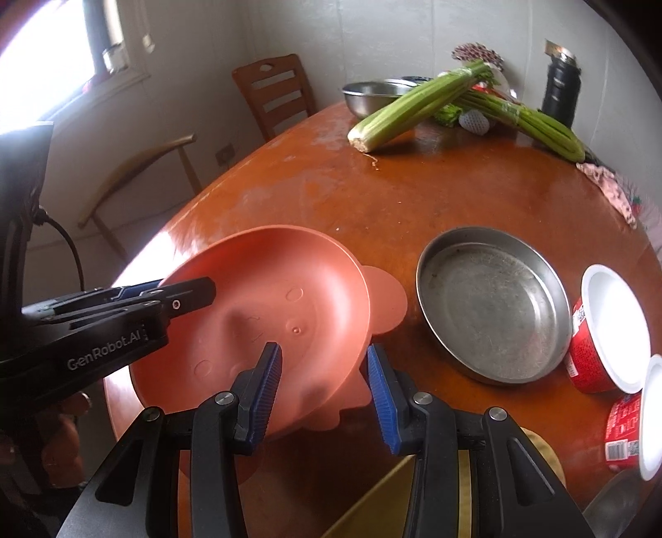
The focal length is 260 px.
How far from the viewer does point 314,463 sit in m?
0.120

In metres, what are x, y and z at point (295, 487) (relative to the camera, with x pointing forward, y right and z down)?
(0.111, -0.018, 0.117)

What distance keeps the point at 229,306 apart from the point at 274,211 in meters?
0.130

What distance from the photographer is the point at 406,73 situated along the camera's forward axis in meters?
0.749

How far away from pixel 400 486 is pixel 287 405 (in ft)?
0.240

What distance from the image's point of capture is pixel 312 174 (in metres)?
0.299

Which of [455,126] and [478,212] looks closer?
[478,212]

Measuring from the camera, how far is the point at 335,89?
0.938 meters

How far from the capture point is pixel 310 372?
13.2 centimetres

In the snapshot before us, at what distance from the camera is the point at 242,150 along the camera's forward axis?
1109 mm

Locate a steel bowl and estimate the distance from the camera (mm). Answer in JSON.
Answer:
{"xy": [372, 97], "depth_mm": 341}

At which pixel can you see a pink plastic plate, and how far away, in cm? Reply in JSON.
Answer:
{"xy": [257, 306], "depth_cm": 16.6}

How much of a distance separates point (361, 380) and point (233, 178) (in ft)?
1.049

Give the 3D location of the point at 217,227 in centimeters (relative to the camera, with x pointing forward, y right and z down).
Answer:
(25.6, -11.8, -6.0)

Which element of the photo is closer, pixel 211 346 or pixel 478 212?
pixel 211 346

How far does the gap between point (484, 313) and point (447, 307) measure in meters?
0.031

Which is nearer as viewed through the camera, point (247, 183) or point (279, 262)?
point (279, 262)

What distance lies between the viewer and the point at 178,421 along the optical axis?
0.216 ft

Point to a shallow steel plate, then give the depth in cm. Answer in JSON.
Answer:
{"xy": [492, 306], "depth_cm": 16.5}

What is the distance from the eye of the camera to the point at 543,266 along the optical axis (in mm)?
159
